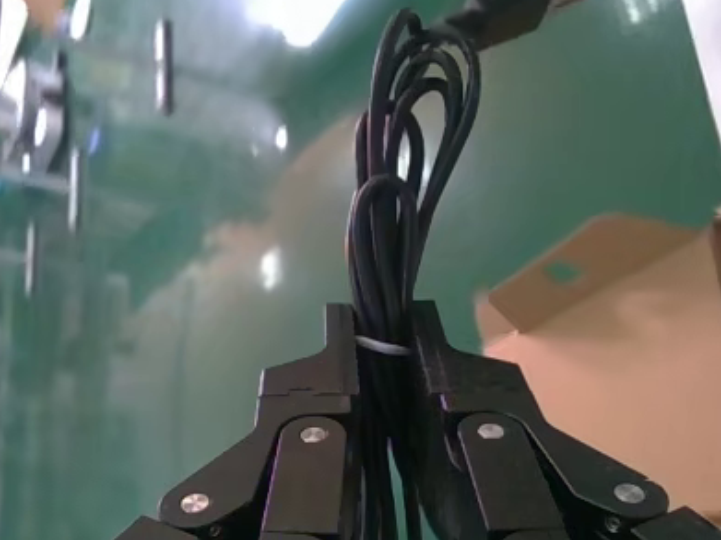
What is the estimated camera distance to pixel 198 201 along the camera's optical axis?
2917 millimetres

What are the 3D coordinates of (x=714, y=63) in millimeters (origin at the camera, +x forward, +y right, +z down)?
(524, 224, -130)

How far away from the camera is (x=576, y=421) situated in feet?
1.70

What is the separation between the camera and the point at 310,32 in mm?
2406

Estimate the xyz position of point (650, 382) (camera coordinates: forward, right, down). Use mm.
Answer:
(466, 166, 66)

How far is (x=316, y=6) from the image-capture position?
239.9 cm

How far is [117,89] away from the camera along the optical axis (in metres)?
3.96

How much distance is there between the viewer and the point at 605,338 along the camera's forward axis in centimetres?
50.2

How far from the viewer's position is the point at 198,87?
3.10m

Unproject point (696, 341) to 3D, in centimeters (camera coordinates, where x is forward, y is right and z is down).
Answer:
(44.2, 18.2, 4.0)

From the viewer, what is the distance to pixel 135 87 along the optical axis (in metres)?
3.71

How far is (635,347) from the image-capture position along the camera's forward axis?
481 millimetres
